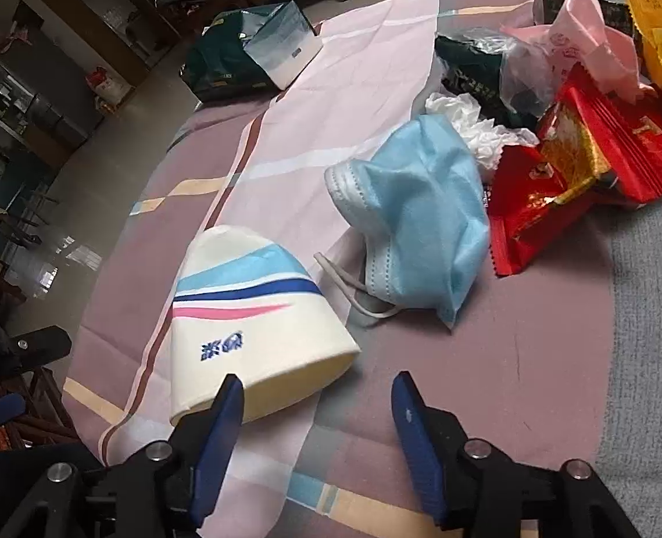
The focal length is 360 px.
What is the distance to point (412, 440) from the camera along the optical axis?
0.296 ft

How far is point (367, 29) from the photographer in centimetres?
32.5

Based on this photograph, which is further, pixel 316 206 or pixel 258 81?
pixel 258 81

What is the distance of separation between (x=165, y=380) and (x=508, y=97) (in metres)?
0.265

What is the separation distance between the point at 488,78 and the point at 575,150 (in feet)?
0.210

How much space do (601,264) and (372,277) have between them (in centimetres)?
10.8

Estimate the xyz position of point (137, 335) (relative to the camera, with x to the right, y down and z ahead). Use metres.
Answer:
(-0.154, 0.051, 0.251)

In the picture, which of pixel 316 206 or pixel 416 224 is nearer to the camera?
pixel 416 224

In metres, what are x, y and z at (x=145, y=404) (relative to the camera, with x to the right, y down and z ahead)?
(-0.129, 0.092, 0.211)

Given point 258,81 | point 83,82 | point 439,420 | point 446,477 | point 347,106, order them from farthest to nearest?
point 83,82 → point 258,81 → point 347,106 → point 439,420 → point 446,477

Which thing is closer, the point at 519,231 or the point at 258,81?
the point at 519,231

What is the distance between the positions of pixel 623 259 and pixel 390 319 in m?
0.118

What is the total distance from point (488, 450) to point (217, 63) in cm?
41.3

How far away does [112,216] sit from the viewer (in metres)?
1.765

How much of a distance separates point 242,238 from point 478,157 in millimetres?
119

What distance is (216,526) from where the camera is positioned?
144 millimetres

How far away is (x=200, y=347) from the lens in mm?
141

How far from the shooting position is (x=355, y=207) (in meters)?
0.138

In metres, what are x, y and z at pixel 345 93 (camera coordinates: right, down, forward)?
(0.013, -0.147, 0.274)

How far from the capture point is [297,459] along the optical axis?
0.148 m

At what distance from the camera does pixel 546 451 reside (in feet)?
0.345

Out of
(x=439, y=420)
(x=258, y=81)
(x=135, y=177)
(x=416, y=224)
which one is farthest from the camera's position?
(x=135, y=177)

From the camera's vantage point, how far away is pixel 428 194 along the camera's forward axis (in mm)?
128
